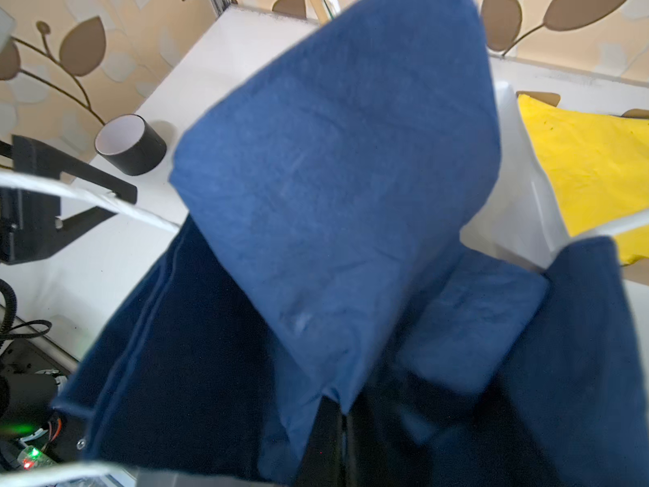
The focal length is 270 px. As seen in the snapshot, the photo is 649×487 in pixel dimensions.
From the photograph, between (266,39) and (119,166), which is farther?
(266,39)

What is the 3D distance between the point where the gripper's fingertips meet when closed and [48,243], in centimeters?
20.2

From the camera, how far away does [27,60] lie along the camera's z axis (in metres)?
0.48

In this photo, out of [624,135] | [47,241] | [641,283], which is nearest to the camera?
[47,241]

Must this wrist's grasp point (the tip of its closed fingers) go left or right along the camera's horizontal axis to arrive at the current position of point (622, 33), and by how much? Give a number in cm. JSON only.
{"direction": "right", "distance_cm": 46.8}

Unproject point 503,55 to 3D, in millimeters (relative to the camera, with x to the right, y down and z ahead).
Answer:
(347, -340, 493)

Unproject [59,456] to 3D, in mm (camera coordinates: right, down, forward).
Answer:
(-295, 223, 338)

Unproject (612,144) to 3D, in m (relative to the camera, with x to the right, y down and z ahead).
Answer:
(0.377, -0.122, 0.324)

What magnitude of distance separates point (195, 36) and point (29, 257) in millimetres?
728

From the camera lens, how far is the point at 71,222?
197 mm

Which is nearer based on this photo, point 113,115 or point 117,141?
point 117,141

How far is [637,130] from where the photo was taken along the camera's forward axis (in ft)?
1.06

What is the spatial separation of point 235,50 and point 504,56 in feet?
1.80

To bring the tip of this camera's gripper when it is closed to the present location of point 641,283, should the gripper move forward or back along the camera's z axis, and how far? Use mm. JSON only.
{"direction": "forward", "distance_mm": 205}

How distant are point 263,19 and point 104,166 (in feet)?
1.46

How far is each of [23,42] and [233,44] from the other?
0.33 m

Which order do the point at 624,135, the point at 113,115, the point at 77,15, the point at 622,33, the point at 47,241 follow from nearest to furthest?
the point at 47,241 < the point at 624,135 < the point at 622,33 < the point at 77,15 < the point at 113,115

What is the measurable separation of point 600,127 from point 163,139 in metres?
0.70

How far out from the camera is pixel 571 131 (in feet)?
1.13

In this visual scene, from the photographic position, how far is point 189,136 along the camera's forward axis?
61 millimetres

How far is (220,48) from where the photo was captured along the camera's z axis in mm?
607

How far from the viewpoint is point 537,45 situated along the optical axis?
17.90 inches

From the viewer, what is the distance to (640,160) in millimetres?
310

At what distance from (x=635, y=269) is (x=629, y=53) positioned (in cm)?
37.3

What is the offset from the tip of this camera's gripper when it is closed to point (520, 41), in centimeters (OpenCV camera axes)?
(35.3, -39.5, 36.8)

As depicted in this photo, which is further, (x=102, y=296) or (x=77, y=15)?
(x=77, y=15)

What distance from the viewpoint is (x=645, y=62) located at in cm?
40.1
